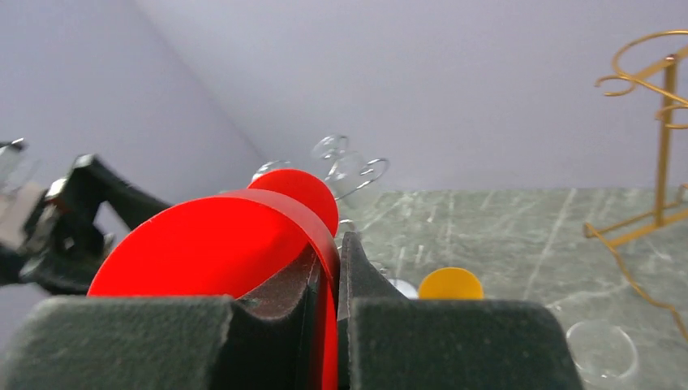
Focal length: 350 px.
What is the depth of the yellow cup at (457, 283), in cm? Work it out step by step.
True span ~ 7.9 cm
Opposite edges: (421, 283), (479, 283)
Span in the image = 479 - 421 = 58 px
Distance from the camera = focal length * true span / span in the image = 350 * 7.9 / 58 = 47.7 cm
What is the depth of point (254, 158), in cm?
105.6
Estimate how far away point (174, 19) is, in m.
0.79
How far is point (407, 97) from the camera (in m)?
0.69
